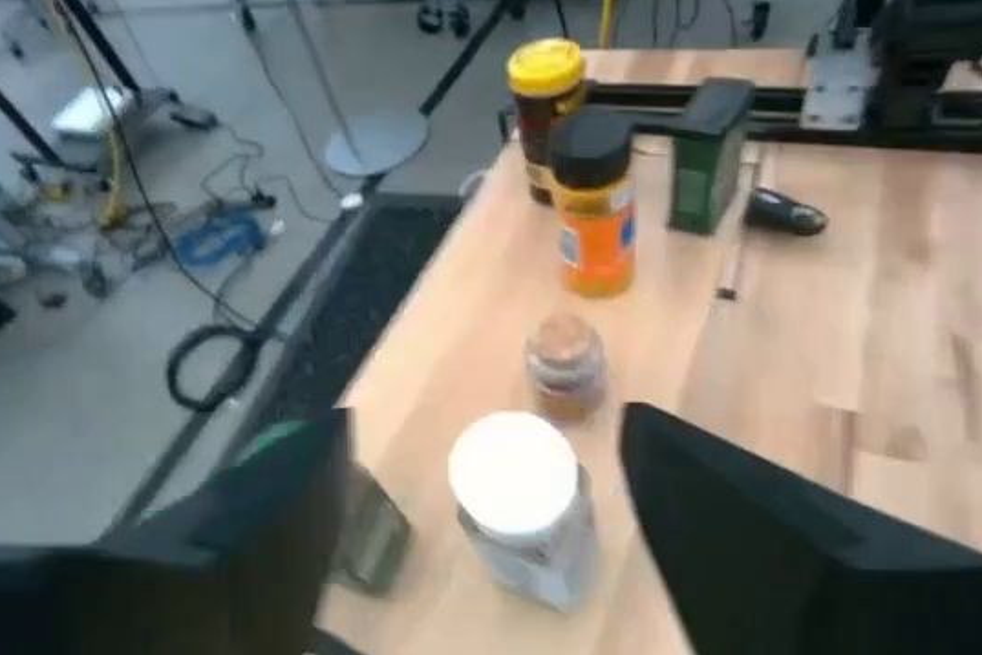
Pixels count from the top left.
Sliding a ruler held flat across the picture from its top edge downward, which of the lid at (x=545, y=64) or the white-lidded jar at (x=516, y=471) does the ruler reach first?
the lid
Seen from the camera, would moving leftward make the gripper's sideways miss of the lid worse?
yes
With image rows numbered from the top starting at zero, is the row number of the white-lidded jar larger than that of the lid?
yes
Taking the gripper as zero, is the lid's sideways error toward the camera's left or right?
right
If the lens is focused on the white-lidded jar, should I tell the photographer to turn the focus farther or nearer to sharpen the lid?
farther
